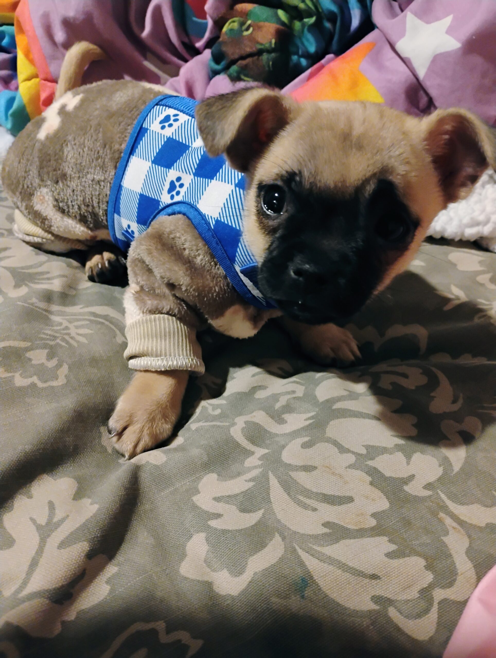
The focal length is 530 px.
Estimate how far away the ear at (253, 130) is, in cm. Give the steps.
Endpoints: (266, 87), (211, 156)
Actual size: about 6.0 cm
Size in the image = sqrt((266 - 211)^2 + (156 - 87)^2) = 88 px
Depth = focal length * actual size / size in the image = 530 * 6.0 / 88 = 36.1 cm
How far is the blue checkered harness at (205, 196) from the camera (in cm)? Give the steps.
Endpoints: (155, 98), (275, 307)
Actual size: about 19.4 cm
Size in the image = sqrt((275 - 155)^2 + (307 - 98)^2) = 241 px
Depth = focal length * actual size / size in the image = 530 * 19.4 / 241 = 42.7 cm
